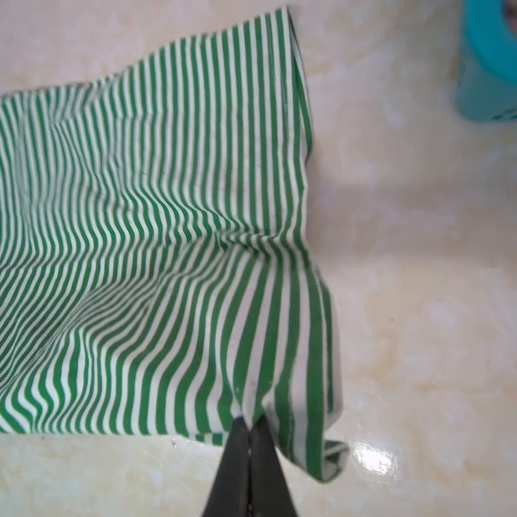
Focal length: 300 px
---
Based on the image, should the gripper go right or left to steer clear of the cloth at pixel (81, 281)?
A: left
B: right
B: right
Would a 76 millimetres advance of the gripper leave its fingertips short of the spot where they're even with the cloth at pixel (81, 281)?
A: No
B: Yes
B: Yes
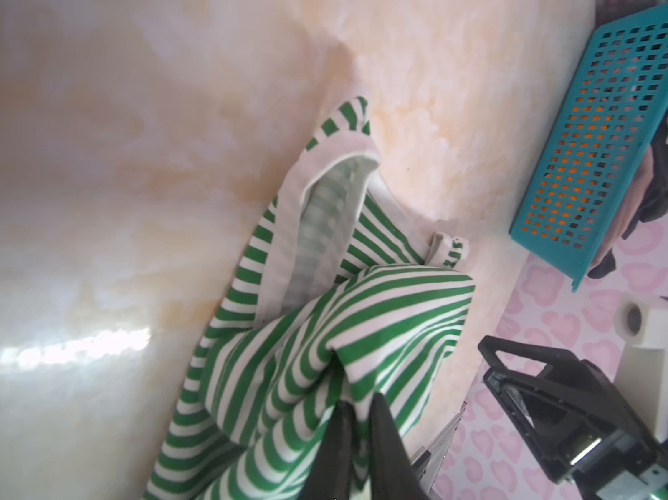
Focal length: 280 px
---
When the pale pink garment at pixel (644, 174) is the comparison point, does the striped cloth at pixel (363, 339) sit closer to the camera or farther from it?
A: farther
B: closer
B: closer
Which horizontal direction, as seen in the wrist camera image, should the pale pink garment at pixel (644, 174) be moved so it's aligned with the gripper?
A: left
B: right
A: left
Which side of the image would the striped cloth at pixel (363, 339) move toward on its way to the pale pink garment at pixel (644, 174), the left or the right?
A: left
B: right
B: right
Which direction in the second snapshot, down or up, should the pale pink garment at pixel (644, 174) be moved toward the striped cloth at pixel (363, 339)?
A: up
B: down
B: down
